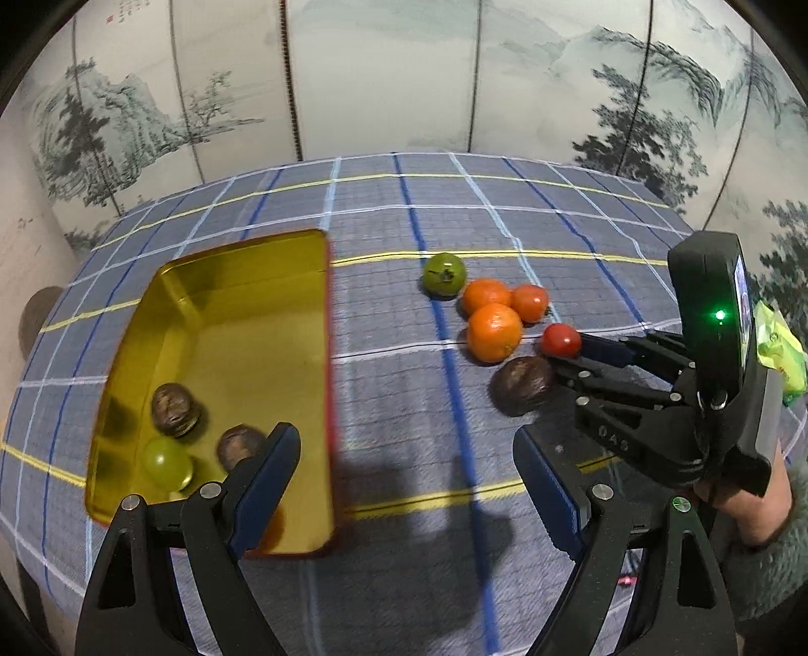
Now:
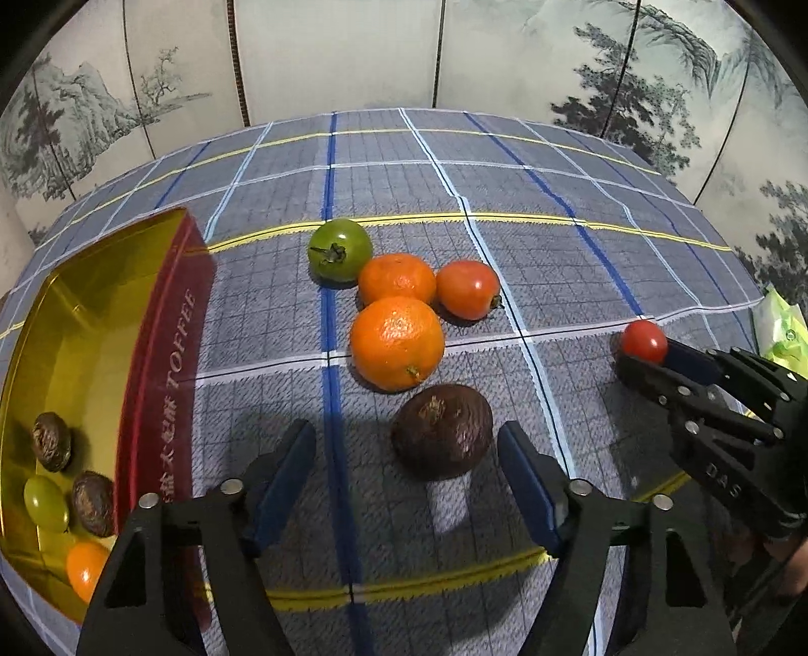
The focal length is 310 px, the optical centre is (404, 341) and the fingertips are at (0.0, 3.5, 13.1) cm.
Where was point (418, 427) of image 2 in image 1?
[513, 377]
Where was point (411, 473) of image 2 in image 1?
[504, 412]
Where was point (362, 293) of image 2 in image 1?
[465, 303]
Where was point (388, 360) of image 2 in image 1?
[494, 340]
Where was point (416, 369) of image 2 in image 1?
[508, 346]
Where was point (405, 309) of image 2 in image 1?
[503, 310]
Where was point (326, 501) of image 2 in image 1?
[453, 431]
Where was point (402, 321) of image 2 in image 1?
[503, 317]
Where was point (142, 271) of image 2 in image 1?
[267, 275]
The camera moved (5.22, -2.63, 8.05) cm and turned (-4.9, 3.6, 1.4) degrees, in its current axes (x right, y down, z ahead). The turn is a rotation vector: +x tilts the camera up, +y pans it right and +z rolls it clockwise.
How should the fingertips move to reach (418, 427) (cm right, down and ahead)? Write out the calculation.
Match in image 1: (513, 377)
Lens distortion: small
Corrected for the turn = (513, 377) rotated by (4.9, -3.6, -1.4) degrees = (491, 348)
Shift in y = 348 - 427 = -79 px
Pixels from centre = 348 - 341 = 7 px
Depth = (focal length · move down - pixels from centre · move ahead) / shift = (310 · (-2.63) - 7 · 8.05) / (-79) = (-815.3 - 56.35) / (-79) = -871.65 / (-79) = 11.0 cm
Right of the camera = (x - centre x) · depth / focal length = (418 - 404) · 11.0 / 310 = 0.5 cm
Down from the camera = (y - centre y) · depth / focal length = (427 - 341) · 11.0 / 310 = 3.1 cm
From the fingertips = (right, down, depth) - fingertips = (0.5, 3.1, 11.0) - (0.0, 3.5, 13.1) = (0.5, -0.4, -2.1) cm
Between the fingers? yes
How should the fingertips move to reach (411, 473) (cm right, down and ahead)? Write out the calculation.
Match in image 1: (504, 412)
Lens distortion: small
Corrected for the turn = (504, 412) rotated by (4.9, -3.6, -1.4) degrees = (483, 381)
Shift in y = 381 - 473 = -92 px
Pixels from centre = 381 - 341 = 40 px
Depth = (focal length · move down - pixels from centre · move ahead) / shift = (310 · (-2.63) - 40 · 8.05) / (-92) = (-815.3 - 322) / (-92) = -1137.3 / (-92) = 12.4 cm
Right of the camera ≈ 0.3 cm
Down from the camera ≈ 5.6 cm
From the fingertips = (right, down, depth) - fingertips = (0.3, 5.6, 12.4) - (0.0, 3.5, 13.1) = (0.3, 2.1, -0.7) cm
Between the fingers? no
